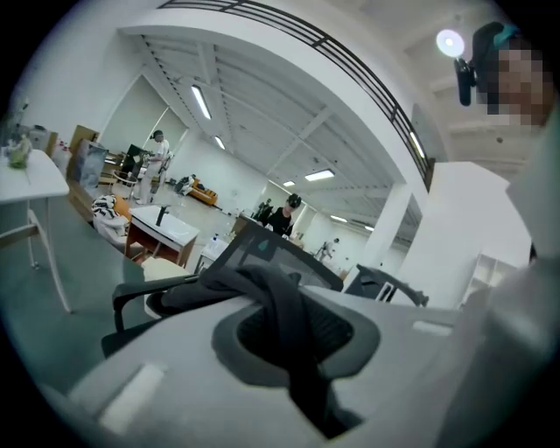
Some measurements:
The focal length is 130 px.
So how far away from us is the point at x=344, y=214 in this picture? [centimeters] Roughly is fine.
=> 452cm
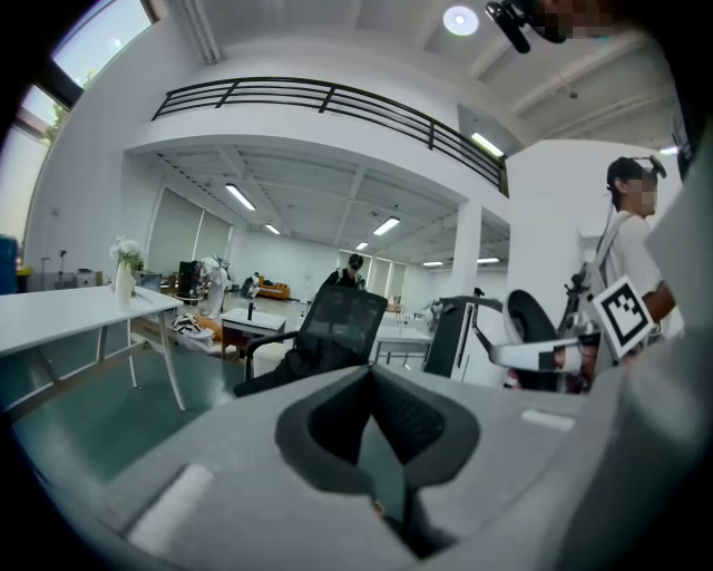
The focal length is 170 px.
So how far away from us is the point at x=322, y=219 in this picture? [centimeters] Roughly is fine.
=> 446cm
